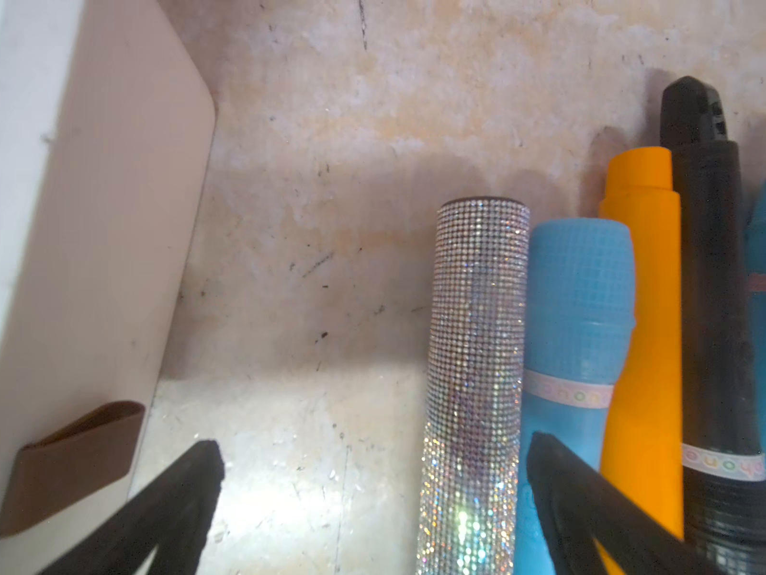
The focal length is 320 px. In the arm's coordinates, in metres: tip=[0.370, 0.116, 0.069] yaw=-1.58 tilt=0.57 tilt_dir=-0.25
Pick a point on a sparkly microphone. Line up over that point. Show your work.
Sparkly microphone: at (477, 373)
Going straight down, the gripper lands at: (354, 410)
Offset right in the image: about 0.045 m
Offset up in the image: about 0.020 m
Image right, in the arm's axes = (cos(yaw), sin(yaw)) = (cos(-1.58), sin(-1.58)) = (-0.009, -1.000)
Image up, in the arm's axes = (-sin(yaw), cos(yaw)) = (1.000, -0.009)
Move = offset right * image right + offset up * image up = 0.045 * (-0.009, -1.000) + 0.020 * (1.000, -0.009) = (0.020, -0.045) m
Goal = tip + move = (0.370, 0.116) + (0.020, -0.045) = (0.390, 0.071) m
Distance to move = sqrt(0.020^2 + (-0.045)^2) = 0.049 m
Lined up before the move (within 0.02 m)? 0.049 >= 0.02, so no
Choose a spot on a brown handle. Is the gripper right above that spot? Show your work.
Brown handle: at (67, 467)
Going straight down, the gripper lands at: (354, 410)
Offset right in the image: about -0.083 m
Offset up in the image: about 0.003 m
Image right, in the arm's axes = (cos(yaw), sin(yaw)) = (cos(-1.58), sin(-1.58)) = (-0.009, -1.000)
Image up, in the arm's axes = (-sin(yaw), cos(yaw)) = (1.000, -0.009)
Move = offset right * image right + offset up * image up = -0.083 * (-0.009, -1.000) + 0.003 * (1.000, -0.009) = (0.004, 0.083) m
Goal = tip + move = (0.370, 0.116) + (0.004, 0.083) = (0.374, 0.199) m
Distance to move = sqrt(0.004^2 + 0.083^2) = 0.083 m
Lined up (within 0.02 m)? 0.083 >= 0.02, so no
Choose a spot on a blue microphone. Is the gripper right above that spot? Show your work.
Blue microphone: at (576, 324)
Going straight down, the gripper lands at: (354, 410)
Offset right in the image: about 0.084 m
Offset up in the image: about 0.039 m
Image right, in the arm's axes = (cos(yaw), sin(yaw)) = (cos(-1.58), sin(-1.58)) = (-0.009, -1.000)
Image up, in the arm's axes = (-sin(yaw), cos(yaw)) = (1.000, -0.009)
Move = offset right * image right + offset up * image up = 0.084 * (-0.009, -1.000) + 0.039 * (1.000, -0.009) = (0.038, -0.084) m
Goal = tip + move = (0.370, 0.116) + (0.038, -0.084) = (0.408, 0.032) m
Distance to move = sqrt(0.038^2 + (-0.084)^2) = 0.092 m
Lined up (within 0.02 m)? 0.092 >= 0.02, so no
